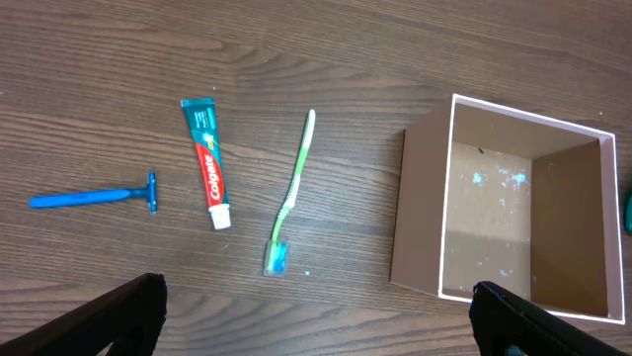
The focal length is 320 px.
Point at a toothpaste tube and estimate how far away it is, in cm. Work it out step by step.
Location: (198, 108)
Edge pixels: (196, 98), (218, 228)
Size in the image = √((218 − 196)² + (228 − 98)²) = 132 px
Actual size ≈ 14.4 cm
Depth = focal length × actual size ÷ size in the image = 320 × 14.4 ÷ 132 = 34.9 cm
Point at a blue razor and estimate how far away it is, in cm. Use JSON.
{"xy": [97, 197], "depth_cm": 30.7}
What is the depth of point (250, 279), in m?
0.33
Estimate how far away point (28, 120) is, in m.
0.32
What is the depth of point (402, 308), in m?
0.36
